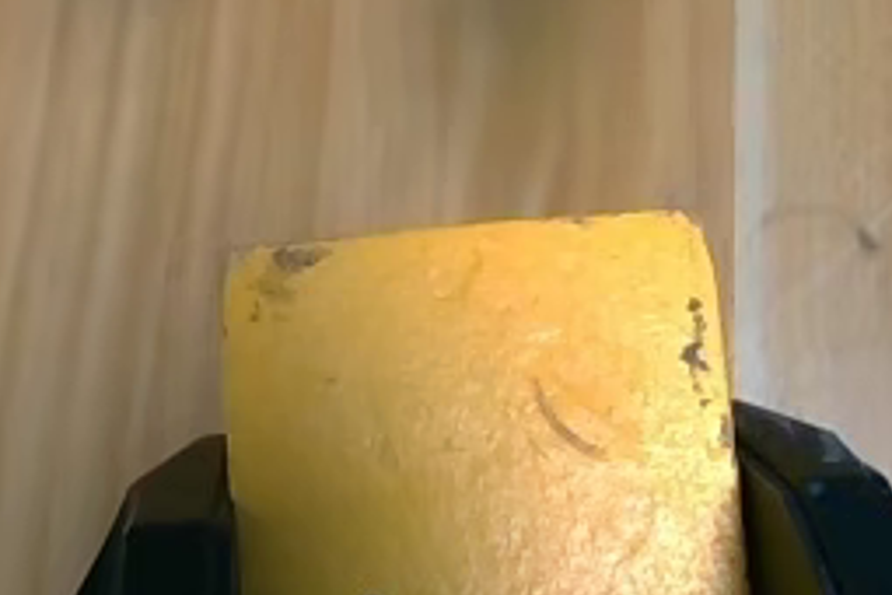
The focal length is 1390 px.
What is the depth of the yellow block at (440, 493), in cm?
10.9
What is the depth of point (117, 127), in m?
0.28
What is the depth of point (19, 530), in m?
0.26
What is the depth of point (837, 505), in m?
0.10
